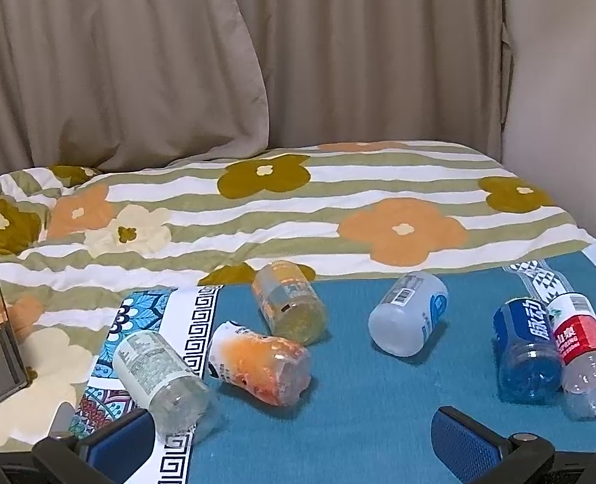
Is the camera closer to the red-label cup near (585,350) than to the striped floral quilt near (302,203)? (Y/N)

Y

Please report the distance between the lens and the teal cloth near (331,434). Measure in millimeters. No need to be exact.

Maybe 347 millimetres.

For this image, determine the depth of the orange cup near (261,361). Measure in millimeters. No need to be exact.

Depth: 355 millimetres.

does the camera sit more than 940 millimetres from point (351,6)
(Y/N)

Y

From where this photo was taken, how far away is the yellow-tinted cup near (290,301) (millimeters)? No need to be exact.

I'd say 417 millimetres.

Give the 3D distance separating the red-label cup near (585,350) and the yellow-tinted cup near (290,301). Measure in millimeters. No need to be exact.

291 millimetres

